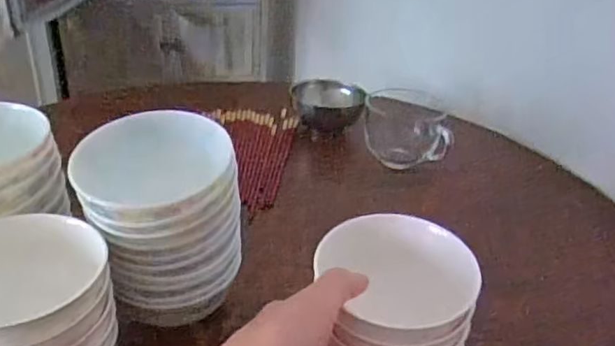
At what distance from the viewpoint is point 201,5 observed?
5.385 feet

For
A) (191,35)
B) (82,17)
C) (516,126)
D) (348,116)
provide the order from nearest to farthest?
(348,116) < (516,126) < (82,17) < (191,35)

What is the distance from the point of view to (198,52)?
5.621 ft

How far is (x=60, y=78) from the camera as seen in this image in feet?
5.09

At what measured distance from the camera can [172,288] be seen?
16.20 inches

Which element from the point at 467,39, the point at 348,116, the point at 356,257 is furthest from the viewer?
the point at 467,39

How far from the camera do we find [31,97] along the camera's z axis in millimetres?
1427

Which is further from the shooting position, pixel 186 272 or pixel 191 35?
pixel 191 35

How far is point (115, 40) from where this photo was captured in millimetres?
1603

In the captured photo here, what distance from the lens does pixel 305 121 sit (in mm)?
787

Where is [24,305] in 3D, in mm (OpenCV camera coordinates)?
(-181, 85, 358)

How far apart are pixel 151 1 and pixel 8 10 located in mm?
517

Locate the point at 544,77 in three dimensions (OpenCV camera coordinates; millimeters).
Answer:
(413, -166, 974)

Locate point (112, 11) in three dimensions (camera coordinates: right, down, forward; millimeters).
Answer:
(-544, -451, 1561)

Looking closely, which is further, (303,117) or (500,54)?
(500,54)

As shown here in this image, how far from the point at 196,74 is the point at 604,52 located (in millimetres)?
1209

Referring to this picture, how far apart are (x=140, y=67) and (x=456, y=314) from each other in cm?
151.6

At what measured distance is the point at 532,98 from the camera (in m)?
1.00

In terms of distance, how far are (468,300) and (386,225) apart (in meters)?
0.08

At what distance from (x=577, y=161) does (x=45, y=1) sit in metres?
1.28

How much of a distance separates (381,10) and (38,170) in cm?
110.6

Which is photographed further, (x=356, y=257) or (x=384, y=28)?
(x=384, y=28)

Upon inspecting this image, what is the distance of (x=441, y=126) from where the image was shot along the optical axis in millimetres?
696
